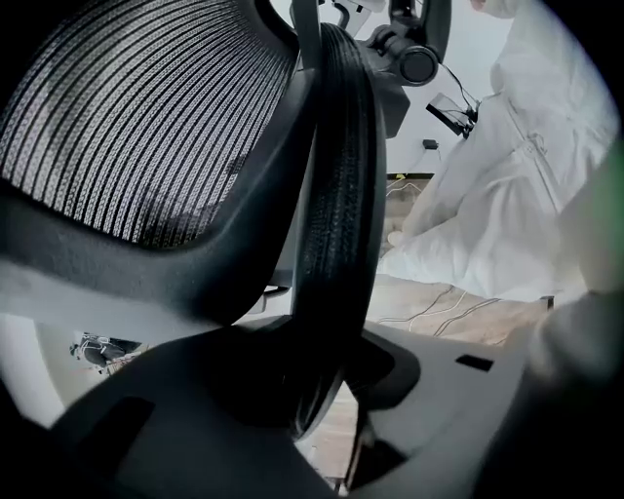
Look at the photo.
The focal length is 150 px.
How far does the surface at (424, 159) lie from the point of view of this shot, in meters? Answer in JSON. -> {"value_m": 0.680}
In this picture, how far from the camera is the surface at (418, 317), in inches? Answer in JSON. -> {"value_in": 30.5}
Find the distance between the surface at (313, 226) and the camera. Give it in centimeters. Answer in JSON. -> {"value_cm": 7.0}
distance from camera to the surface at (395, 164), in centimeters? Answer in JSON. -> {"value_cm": 77.8}
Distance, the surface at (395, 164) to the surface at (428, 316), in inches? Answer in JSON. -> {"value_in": 39.2}
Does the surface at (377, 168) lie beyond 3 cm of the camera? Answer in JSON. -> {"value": true}
